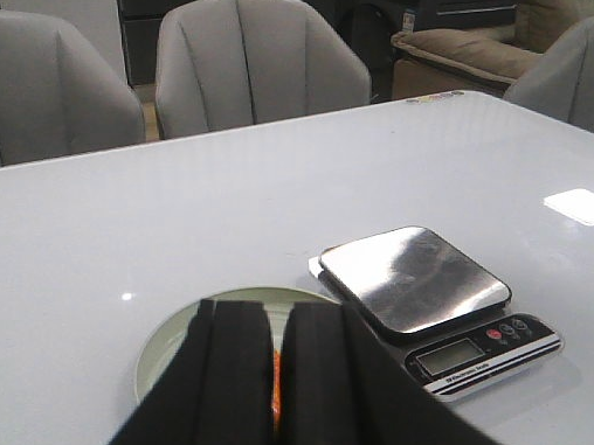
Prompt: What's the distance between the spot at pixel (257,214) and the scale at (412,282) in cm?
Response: 24.7 cm

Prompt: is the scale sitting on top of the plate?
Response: no, it's beside it

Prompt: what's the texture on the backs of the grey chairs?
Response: vertical ridges or seams

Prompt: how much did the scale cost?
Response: Can't tell the scale's price from a photo.

